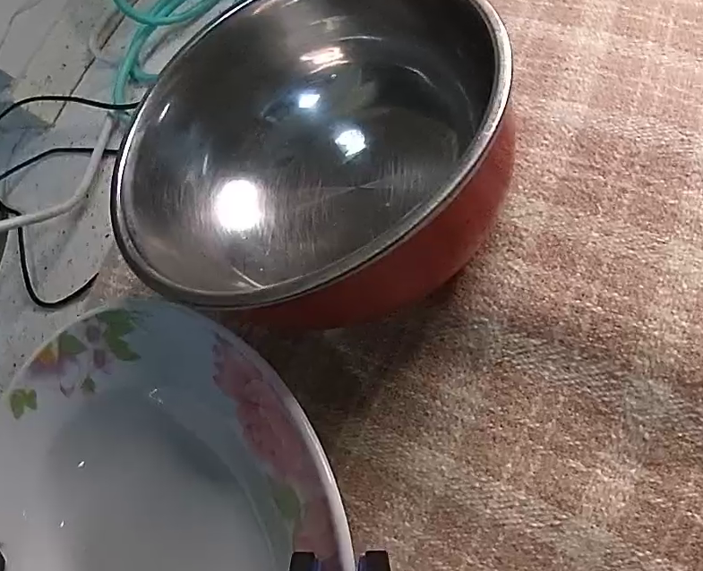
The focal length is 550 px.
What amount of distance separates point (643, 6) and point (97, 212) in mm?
288

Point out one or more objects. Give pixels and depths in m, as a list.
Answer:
- checked cloth (694, 251): 0.129 m

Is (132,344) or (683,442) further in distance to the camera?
(132,344)

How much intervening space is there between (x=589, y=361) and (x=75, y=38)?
423mm

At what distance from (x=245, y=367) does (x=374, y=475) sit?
47mm

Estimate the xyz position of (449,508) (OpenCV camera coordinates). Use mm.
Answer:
(26, 57, 134)

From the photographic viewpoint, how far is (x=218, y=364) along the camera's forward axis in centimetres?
14.7

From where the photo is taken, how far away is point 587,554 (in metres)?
0.115

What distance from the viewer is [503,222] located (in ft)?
0.510

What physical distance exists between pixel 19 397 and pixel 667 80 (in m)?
0.253

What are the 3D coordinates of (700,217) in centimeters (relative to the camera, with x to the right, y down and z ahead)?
(9.5, -2.4, 13.1)

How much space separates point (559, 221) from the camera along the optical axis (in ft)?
0.485

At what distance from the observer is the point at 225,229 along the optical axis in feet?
0.515

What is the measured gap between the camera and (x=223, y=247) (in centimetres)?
15.4

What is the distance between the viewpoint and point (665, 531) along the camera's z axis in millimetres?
109

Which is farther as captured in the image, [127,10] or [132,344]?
[127,10]

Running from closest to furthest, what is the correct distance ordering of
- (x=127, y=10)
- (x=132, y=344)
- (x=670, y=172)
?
(x=670, y=172) → (x=132, y=344) → (x=127, y=10)

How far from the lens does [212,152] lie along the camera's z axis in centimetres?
16.3
